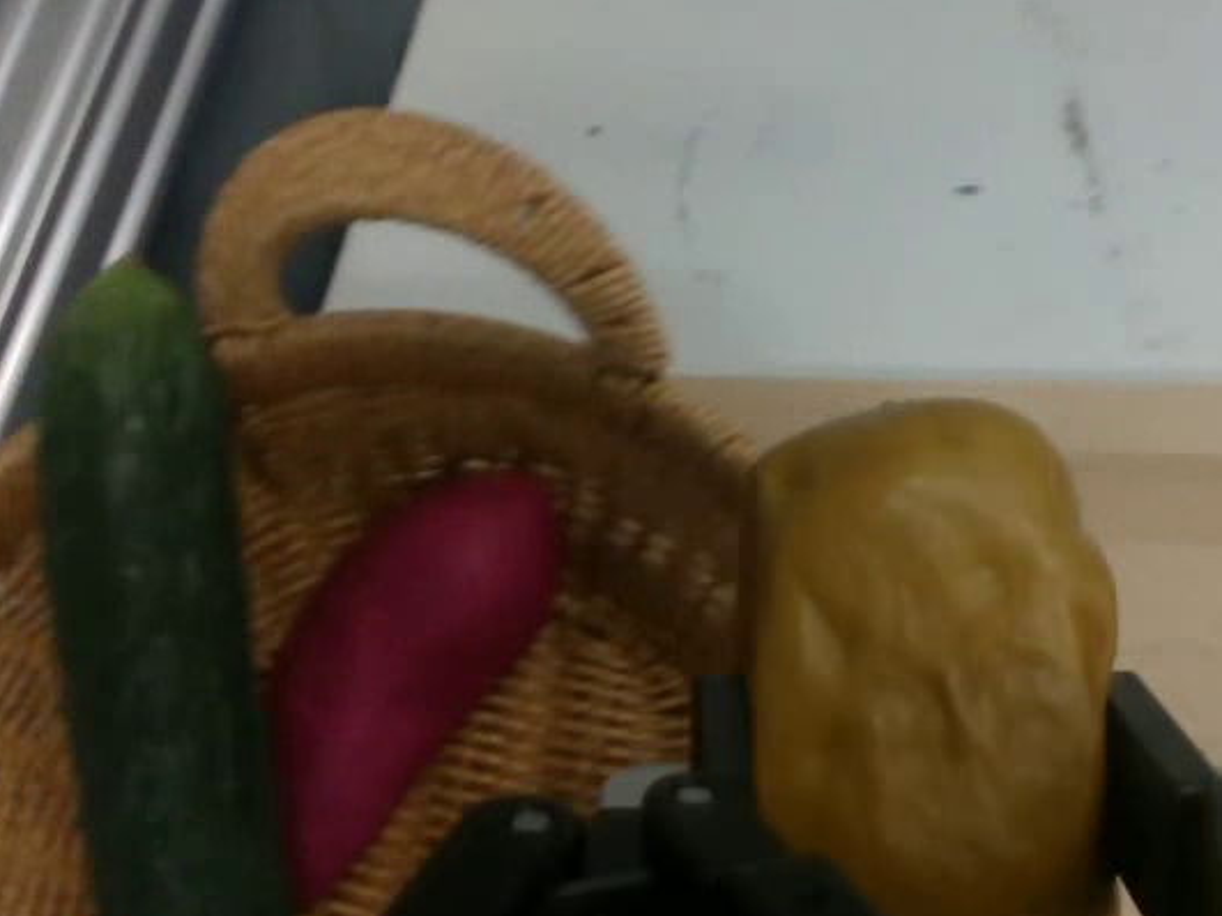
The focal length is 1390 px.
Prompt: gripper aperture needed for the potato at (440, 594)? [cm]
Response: 4.5 cm.

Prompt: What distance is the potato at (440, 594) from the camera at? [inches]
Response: 12.3 in.

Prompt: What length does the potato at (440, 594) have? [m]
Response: 0.089 m.

